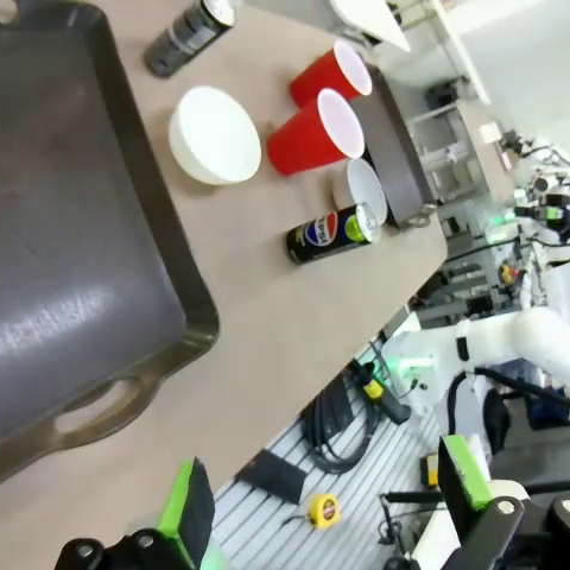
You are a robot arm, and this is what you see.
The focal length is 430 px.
1. Which of these is closer to the viewer: the cup at <322, 135> or the tray at <65, 290>?
The tray
2. Would you say the cup at <322, 135> is wider than 20 cm?
No
3. What is the true 3D distance from the small white bowl at <214, 139> to the cup at <322, 135>?
14.4 cm
4. the depth at the black can at <208, 18>?
36.5 cm
